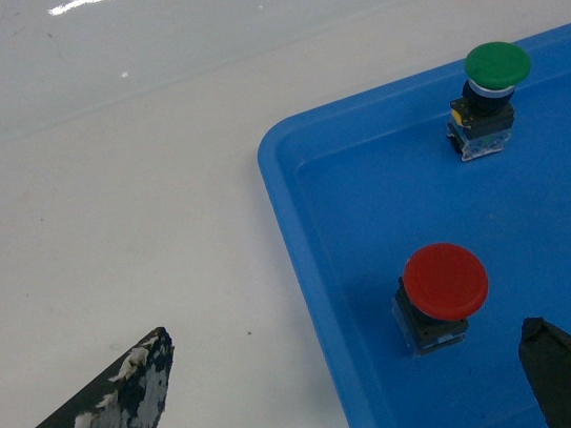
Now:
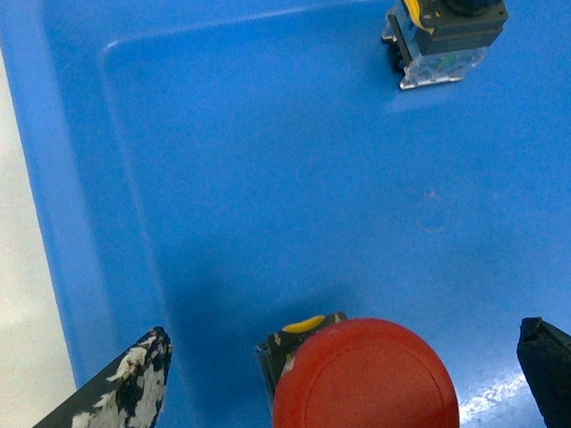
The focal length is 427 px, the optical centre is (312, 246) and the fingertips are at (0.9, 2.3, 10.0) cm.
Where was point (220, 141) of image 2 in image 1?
[362, 204]
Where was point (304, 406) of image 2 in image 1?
[417, 272]
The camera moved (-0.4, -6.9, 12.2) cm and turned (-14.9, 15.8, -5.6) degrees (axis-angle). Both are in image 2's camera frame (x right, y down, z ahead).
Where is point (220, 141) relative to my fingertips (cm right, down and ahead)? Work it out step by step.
Same point in image 1: (362, 204)
Lens distortion: small
With the camera's turn undone = (362, 204) rotated by (14.9, -15.8, 5.6) degrees = (252, 85)
Shift in y = 85 - 141 = -56 px
Pixels from centre = 85 - 246 = -161 px
Depth = (focal length × move down - pixels from centre × move ahead) / shift = (427 × (-6.9) - (-161) × 12.2) / (-56) = (-2946.3 - (-1964.2)) / (-56) = -982.1 / (-56) = 17.5 cm
Right of the camera = (x - centre x) × depth / focal length = (220 - 312) × 17.5 / 427 = -3.8 cm
Down from the camera = (y - centre y) × depth / focal length = (141 - 246) × 17.5 / 427 = -4.3 cm
Offset = (right, down, depth) - fingertips = (-3.8, -4.3, 17.5) - (0.9, 2.3, 10.0) = (-4.7, -6.6, 7.5) cm
Between the fingers? no
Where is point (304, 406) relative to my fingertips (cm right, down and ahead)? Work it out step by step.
Same point in image 1: (417, 272)
Lens distortion: small
With the camera's turn undone = (417, 272) rotated by (14.9, -15.8, 5.6) degrees = (300, 164)
Shift in y = 164 - 406 = -242 px
Pixels from centre = 164 - 246 = -82 px
Depth = (focal length × move down - pixels from centre × move ahead) / shift = (427 × (-6.9) - (-82) × 12.2) / (-242) = (-2946.3 - (-1000.4)) / (-242) = -1945.9 / (-242) = 8.0 cm
Right of the camera = (x - centre x) × depth / focal length = (304 - 312) × 8.0 / 427 = -0.1 cm
Down from the camera = (y - centre y) × depth / focal length = (406 - 246) × 8.0 / 427 = 3.0 cm
Offset = (right, down, depth) - fingertips = (-0.1, 3.0, 8.0) - (0.9, 2.3, 10.0) = (-1.0, 0.7, -2.0) cm
Between the fingers? yes
